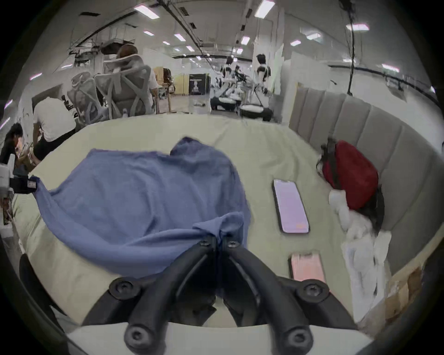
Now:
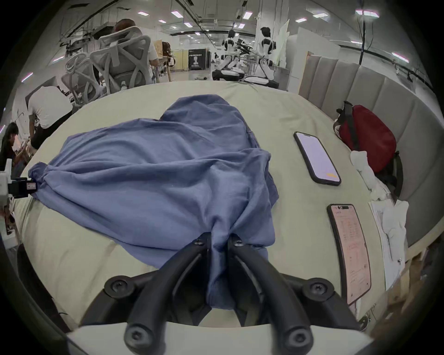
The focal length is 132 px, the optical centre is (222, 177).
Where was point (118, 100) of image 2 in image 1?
[119, 128]
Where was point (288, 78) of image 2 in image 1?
[283, 105]
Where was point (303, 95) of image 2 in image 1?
[293, 127]
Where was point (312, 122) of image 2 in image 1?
[294, 163]
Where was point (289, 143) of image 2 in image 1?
[265, 192]
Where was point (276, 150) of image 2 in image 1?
[250, 203]
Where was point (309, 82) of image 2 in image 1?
[298, 115]
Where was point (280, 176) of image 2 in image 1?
[249, 229]
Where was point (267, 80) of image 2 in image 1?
[262, 107]
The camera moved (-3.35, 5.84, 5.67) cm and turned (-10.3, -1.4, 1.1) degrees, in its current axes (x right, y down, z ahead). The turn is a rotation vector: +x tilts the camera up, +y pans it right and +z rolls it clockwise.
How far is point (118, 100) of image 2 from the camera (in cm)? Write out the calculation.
Same point in image 1: (119, 128)
Lens distortion: too large to triangulate
Estimated depth ≈ 50.1 cm
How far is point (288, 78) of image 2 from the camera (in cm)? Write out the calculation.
Same point in image 1: (283, 105)
Lens distortion: too large to triangulate
Estimated depth ≈ 200.3 cm
